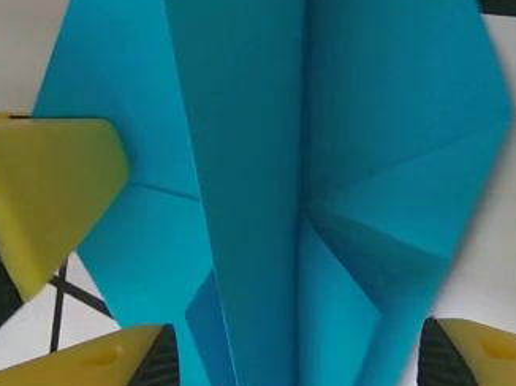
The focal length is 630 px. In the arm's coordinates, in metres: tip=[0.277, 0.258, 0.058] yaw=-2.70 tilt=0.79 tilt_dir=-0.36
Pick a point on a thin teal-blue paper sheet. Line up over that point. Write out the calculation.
Thin teal-blue paper sheet: at (274, 30)
Going straight down, the gripper lands at: (424, 298)
Gap right in the picture ≈ -0.019 m
Gap up in the picture ≈ 0.055 m
Picture right, in the arm's axes = (cos(yaw), sin(yaw)) = (cos(-2.70), sin(-2.70)) = (-0.904, -0.427)
Picture up, in the arm's axes = (-sin(yaw), cos(yaw)) = (0.427, -0.904)
Move = gap right * picture right + gap up * picture up = -0.019 * (-0.904, -0.427) + 0.055 * (0.427, -0.904) = (0.041, -0.042) m
Target = tip + move = (0.277, 0.258) + (0.041, -0.042) = (0.318, 0.216) m
Length of the move = sqrt(0.041^2 + (-0.042)^2) = 0.059 m
Already lined up (within 0.02 m)? 0.059 >= 0.02, so no
